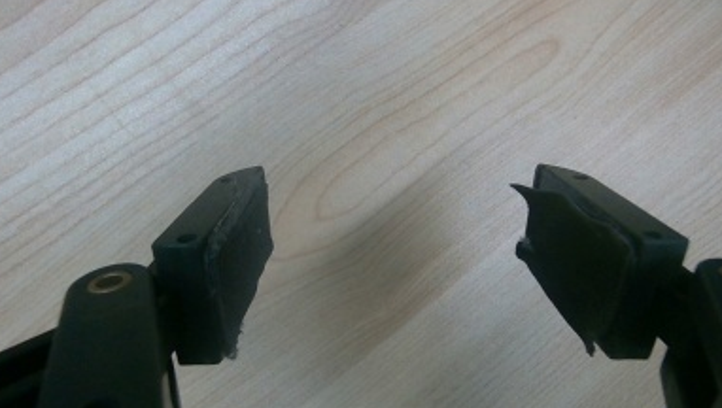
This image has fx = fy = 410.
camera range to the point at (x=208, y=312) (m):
0.07
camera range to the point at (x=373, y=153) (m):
0.14
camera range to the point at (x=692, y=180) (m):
0.14
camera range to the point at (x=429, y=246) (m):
0.14
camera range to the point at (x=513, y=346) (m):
0.14
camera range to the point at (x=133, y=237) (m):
0.14
